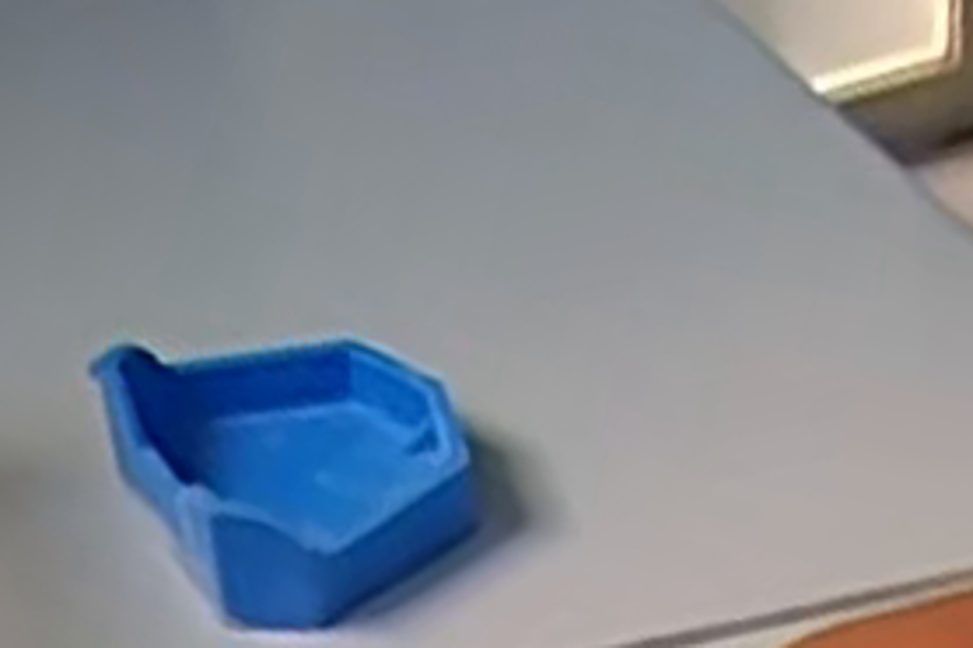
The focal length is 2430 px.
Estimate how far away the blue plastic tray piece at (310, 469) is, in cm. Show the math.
Edge pixels: (118, 471), (480, 474)
Physical span ~ 7.4 cm
Span in the image = sqrt((480 - 118)**2 + (474 - 471)**2) = 362 px
Depth = focal length * physical span / span in the image = 2430 * 7.4 / 362 = 49.7 cm
